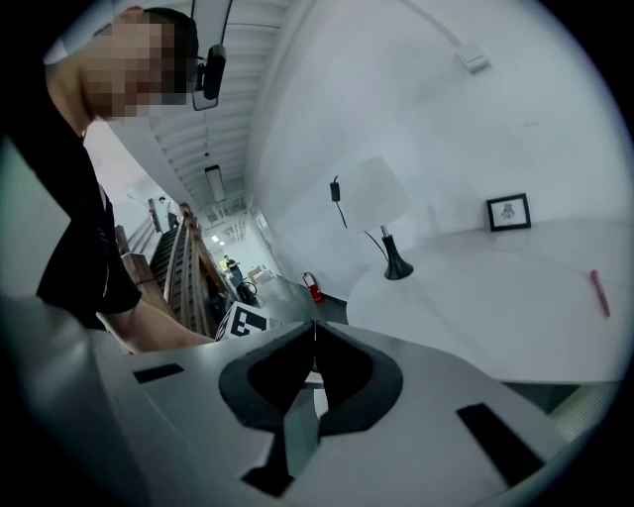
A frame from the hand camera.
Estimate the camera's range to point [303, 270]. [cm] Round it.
Approx. 229 cm.
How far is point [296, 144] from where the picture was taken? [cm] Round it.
Approx. 107 cm.
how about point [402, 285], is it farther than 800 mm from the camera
No.
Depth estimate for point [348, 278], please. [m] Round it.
Approx. 1.38 m.
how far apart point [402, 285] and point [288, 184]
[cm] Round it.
Approx. 145 cm.
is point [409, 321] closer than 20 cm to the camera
No.
